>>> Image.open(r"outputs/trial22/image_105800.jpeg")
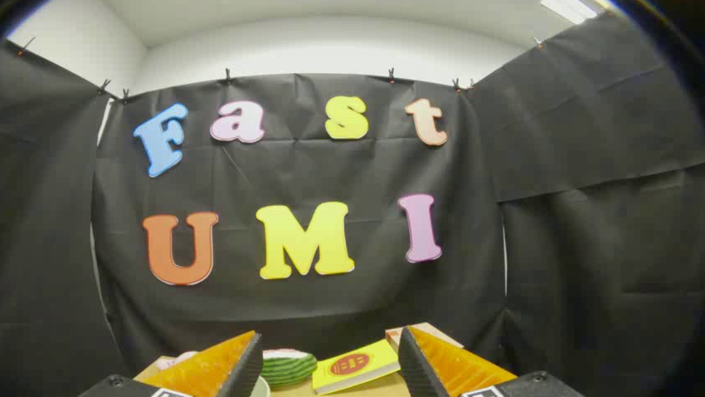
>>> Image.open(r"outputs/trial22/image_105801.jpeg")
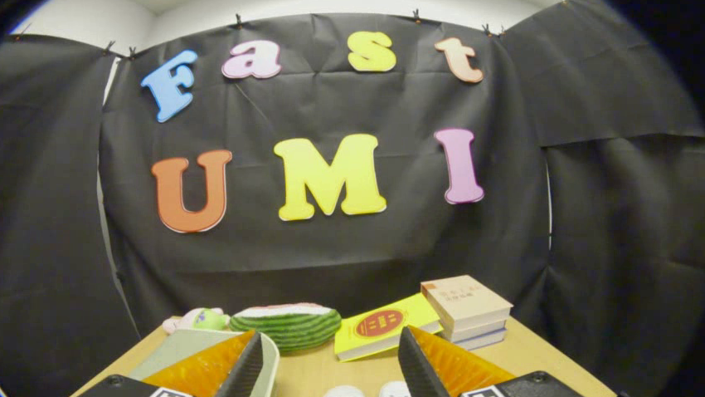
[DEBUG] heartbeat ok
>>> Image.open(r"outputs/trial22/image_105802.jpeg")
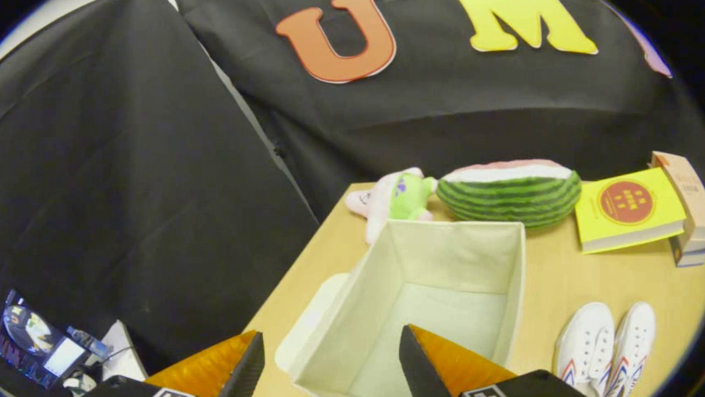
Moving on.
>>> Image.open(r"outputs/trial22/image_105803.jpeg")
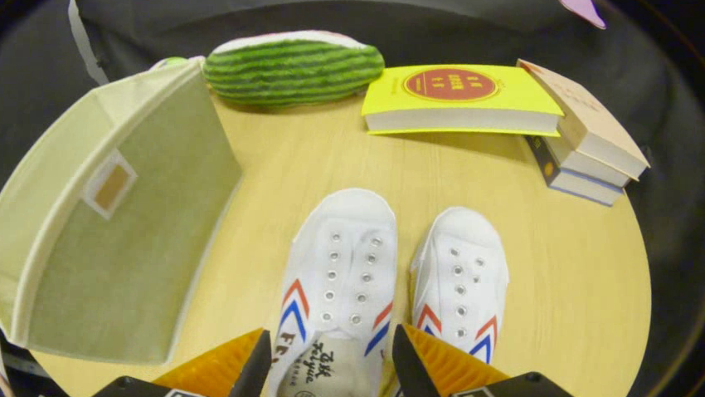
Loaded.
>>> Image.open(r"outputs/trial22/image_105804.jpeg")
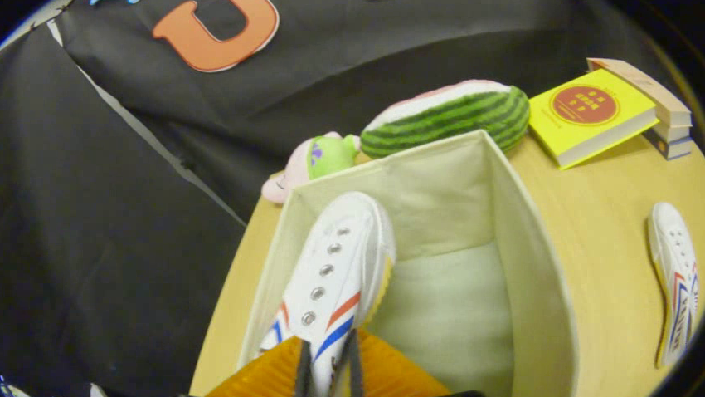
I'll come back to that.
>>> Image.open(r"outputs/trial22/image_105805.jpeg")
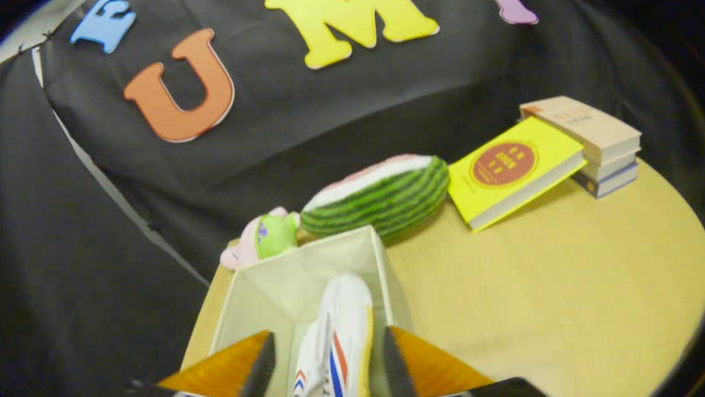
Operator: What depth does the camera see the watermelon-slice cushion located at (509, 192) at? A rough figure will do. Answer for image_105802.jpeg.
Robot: 41 centimeters
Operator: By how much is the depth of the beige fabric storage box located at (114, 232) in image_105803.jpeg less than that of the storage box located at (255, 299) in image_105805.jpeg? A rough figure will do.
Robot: 20 centimeters
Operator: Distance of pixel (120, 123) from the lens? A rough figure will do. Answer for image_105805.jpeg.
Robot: 55 centimeters
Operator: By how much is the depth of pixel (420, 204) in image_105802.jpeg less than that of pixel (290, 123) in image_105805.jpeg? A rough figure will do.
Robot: 9 centimeters
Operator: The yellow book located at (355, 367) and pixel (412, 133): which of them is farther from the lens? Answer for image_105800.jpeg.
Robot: pixel (412, 133)
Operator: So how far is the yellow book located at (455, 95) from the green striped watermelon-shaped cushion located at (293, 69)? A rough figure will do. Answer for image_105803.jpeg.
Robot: 22 centimeters
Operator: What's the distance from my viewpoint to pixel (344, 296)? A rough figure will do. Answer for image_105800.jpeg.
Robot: 95 centimeters
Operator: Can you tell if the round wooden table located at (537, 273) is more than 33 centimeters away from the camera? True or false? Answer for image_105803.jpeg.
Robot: false
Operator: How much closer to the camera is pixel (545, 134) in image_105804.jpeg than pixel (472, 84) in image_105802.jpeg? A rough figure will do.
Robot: 22 centimeters
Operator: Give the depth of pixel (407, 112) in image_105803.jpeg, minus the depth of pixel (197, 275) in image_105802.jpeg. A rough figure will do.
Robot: -44 centimeters
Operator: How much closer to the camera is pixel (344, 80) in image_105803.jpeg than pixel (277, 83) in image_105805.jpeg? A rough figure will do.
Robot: 22 centimeters
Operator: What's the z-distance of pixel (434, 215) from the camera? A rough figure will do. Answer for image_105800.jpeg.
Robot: 111 centimeters
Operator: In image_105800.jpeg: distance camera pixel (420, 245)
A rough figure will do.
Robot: 106 centimeters
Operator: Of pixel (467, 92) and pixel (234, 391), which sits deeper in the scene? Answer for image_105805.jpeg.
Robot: pixel (467, 92)
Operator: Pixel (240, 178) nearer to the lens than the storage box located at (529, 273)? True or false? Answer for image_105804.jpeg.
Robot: false
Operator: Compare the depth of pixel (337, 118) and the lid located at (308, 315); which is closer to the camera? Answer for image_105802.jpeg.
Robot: the lid located at (308, 315)
